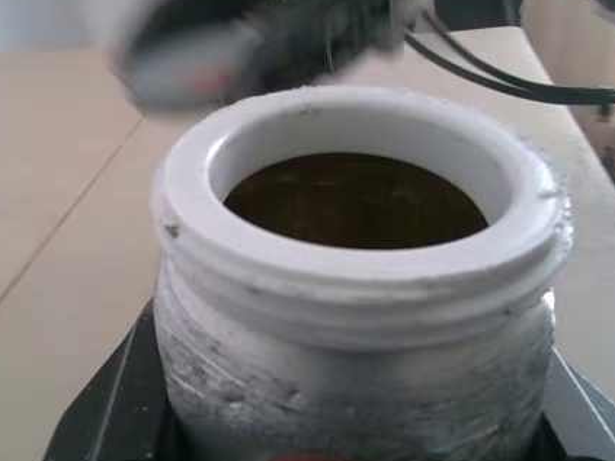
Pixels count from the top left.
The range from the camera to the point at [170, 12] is 20.3 cm.
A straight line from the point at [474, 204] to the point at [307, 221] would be 2.2 cm long.
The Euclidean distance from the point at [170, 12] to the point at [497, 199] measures 17.1 cm.
